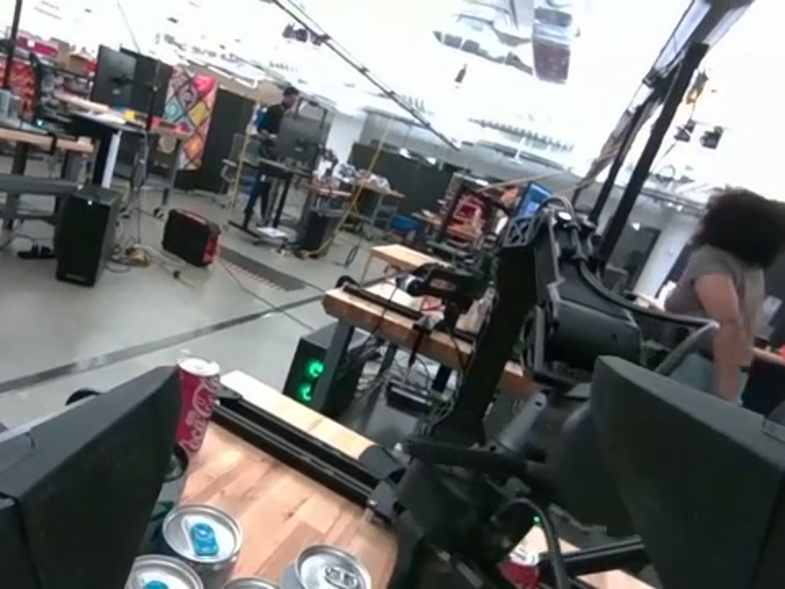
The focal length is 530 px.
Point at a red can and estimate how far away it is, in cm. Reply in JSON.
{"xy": [197, 370], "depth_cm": 68.0}
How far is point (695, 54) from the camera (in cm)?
150.0
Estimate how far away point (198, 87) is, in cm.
556.8
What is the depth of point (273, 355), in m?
3.469
